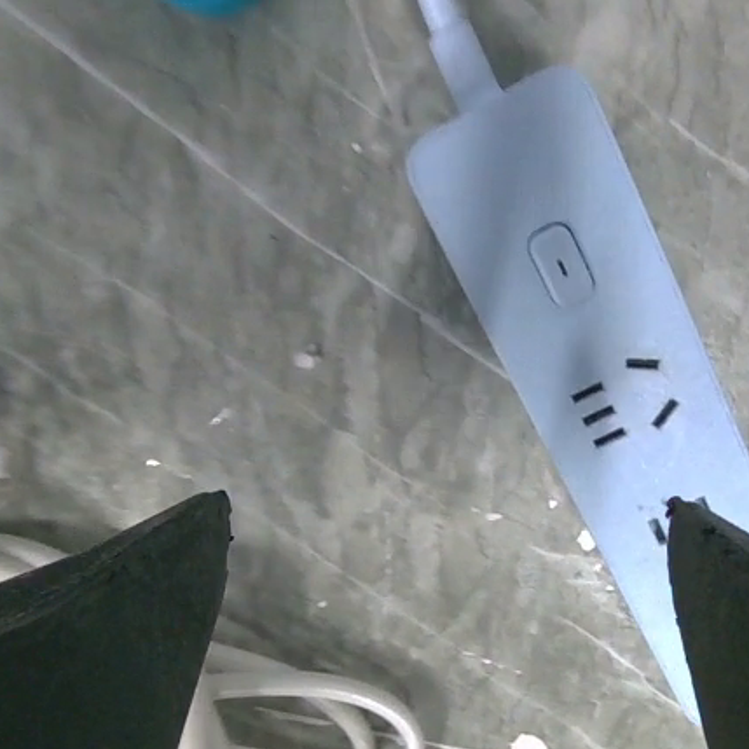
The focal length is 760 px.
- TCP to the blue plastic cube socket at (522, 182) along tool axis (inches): 2.5
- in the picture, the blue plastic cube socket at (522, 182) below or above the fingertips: above
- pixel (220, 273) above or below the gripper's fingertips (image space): above
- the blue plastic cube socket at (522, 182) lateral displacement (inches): 0.6 to the right
